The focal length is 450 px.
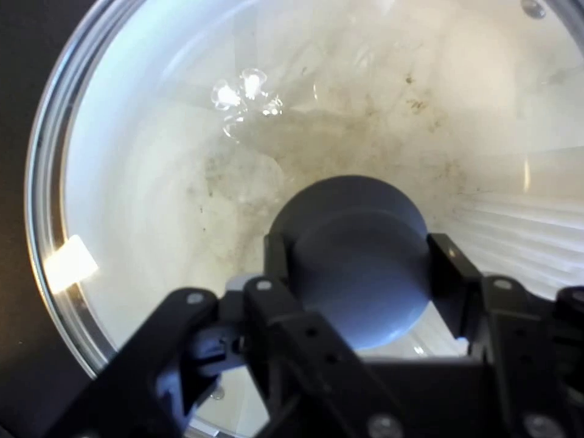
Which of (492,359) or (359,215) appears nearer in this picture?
(492,359)

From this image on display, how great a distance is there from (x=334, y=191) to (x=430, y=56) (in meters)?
0.131

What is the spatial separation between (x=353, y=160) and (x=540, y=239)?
0.116m

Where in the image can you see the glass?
(146,164)

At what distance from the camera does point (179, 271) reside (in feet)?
0.939

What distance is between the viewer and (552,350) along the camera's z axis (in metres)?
0.094

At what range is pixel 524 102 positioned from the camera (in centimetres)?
25.2

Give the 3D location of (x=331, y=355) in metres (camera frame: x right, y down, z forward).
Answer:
(0.008, 0.028, 0.090)

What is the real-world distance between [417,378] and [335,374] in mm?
20

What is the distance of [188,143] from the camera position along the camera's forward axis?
0.263m

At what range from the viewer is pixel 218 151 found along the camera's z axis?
0.877 feet

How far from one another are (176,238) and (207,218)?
0.90 inches

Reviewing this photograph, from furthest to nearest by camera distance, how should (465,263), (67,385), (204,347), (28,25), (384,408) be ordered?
(67,385)
(28,25)
(465,263)
(204,347)
(384,408)

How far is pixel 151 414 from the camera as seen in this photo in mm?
81

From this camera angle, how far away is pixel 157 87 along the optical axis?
24.2cm

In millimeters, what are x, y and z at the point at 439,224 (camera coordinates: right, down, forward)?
(92, 4, 282)

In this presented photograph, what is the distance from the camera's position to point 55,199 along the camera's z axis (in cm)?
19.4

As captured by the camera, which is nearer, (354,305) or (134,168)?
(354,305)
